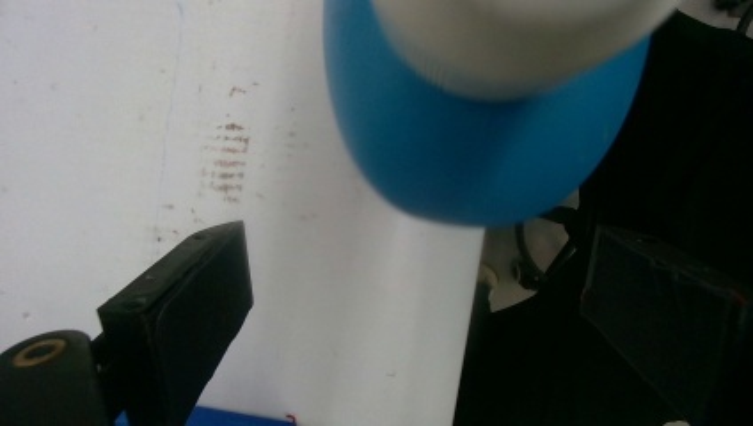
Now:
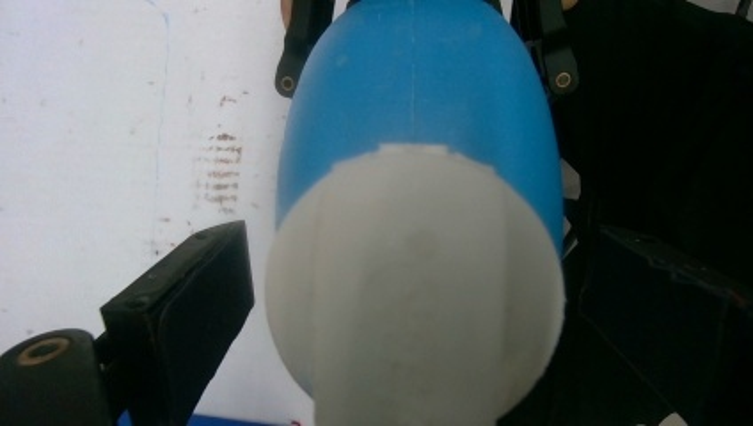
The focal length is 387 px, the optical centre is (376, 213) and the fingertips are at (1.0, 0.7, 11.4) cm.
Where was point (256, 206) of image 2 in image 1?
[261, 197]
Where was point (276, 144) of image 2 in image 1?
[284, 134]
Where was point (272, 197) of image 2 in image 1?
[277, 188]
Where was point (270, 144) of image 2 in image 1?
[278, 136]
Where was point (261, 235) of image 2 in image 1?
[266, 225]
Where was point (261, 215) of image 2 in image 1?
[266, 205]
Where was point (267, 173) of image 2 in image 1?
[273, 164]
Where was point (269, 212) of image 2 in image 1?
[273, 202]
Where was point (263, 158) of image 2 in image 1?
[270, 149]
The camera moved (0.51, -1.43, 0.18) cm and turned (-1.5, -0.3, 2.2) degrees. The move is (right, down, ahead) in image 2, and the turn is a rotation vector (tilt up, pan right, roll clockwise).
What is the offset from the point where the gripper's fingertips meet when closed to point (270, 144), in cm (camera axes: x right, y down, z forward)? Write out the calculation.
Match in image 1: (278, 136)
Lens distortion: small
With the camera's turn undone = (278, 136) rotated by (1.5, 0.3, -2.2) degrees = (277, 129)
Disparity in y = 129 − 144 = -15 px
Pixels from centre = 129 − 213 = -84 px
Depth = (focal length × move down − pixels from centre × move ahead) ÷ disparity = (387 × (-1.43) − (-84) × 0.18) ÷ (-15) = (-553.41 − (-15.12)) ÷ (-15) = -538.29 ÷ (-15) = 35.9 cm
Right of the camera = (x − centre x) × depth ÷ focal length = (270 − 376) × 35.9 ÷ 387 = -9.8 cm
Down from the camera = (y − centre y) × depth ÷ focal length = (144 − 213) × 35.9 ÷ 387 = -6.4 cm
From the fingertips = (right, down, depth) − fingertips = (-9.8, -6.4, 35.9) − (1.0, 0.7, 11.4) = (-10.8, -7.1, 24.5) cm
Between the fingers? no
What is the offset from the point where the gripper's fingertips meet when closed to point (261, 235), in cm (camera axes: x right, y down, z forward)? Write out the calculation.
Match in image 1: (266, 225)
Lens distortion: small
With the camera's turn undone = (266, 225) rotated by (1.5, 0.3, -2.2) degrees = (269, 219)
Disparity in y = 219 − 235 = -16 px
Pixels from centre = 219 − 213 = 6 px
Depth = (focal length × move down − pixels from centre × move ahead) ÷ disparity = (387 × (-1.43) − 6 × 0.18) ÷ (-16) = (-553.41 − 1.08) ÷ (-16) = -554.49 ÷ (-16) = 34.7 cm
Right of the camera = (x − centre x) × depth ÷ focal length = (261 − 376) × 34.7 ÷ 387 = -10.3 cm
Down from the camera = (y − centre y) × depth ÷ focal length = (235 − 213) × 34.7 ÷ 387 = 2.0 cm
From the fingertips = (right, down, depth) − fingertips = (-10.3, 2.0, 34.7) − (1.0, 0.7, 11.4) = (-11.3, 1.3, 23.3) cm
Between the fingers? no
